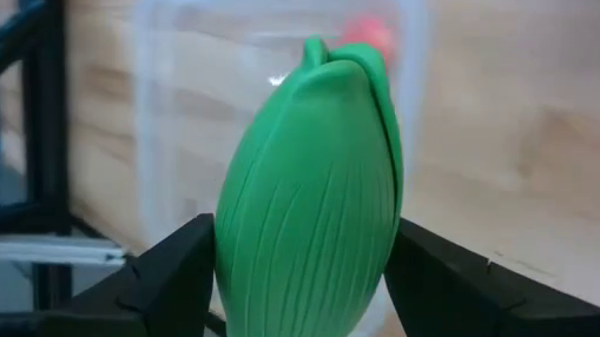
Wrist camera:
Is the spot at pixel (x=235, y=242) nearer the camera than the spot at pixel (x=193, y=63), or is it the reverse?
the spot at pixel (x=235, y=242)

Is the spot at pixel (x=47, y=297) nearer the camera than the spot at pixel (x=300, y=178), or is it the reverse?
the spot at pixel (x=300, y=178)

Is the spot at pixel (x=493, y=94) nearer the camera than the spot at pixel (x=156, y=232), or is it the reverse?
the spot at pixel (x=493, y=94)

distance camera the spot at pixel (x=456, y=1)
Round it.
about 19 cm

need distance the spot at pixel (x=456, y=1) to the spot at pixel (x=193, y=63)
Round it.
about 19 cm

